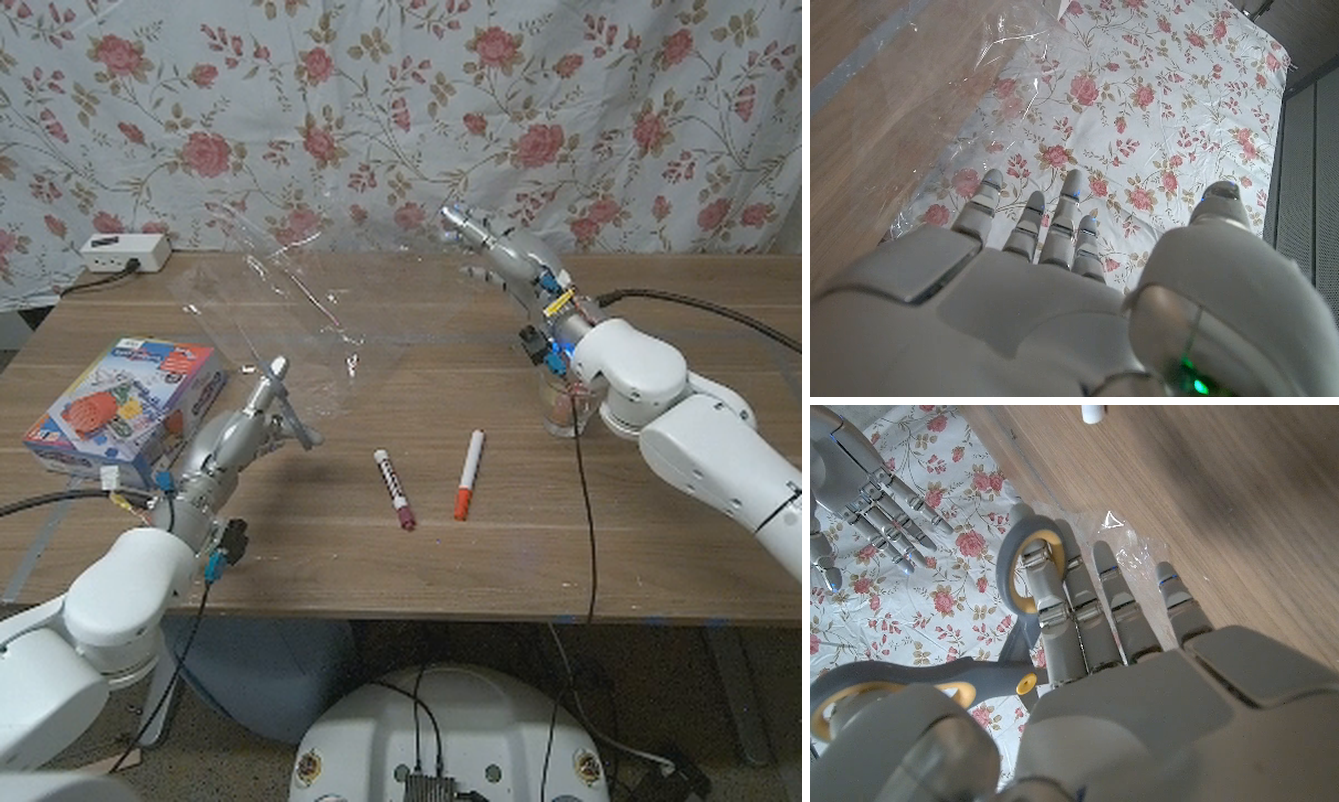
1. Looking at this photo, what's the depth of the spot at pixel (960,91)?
roughly 47.2cm
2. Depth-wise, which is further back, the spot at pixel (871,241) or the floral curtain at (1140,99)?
the floral curtain at (1140,99)
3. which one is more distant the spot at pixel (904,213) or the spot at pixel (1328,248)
the spot at pixel (1328,248)
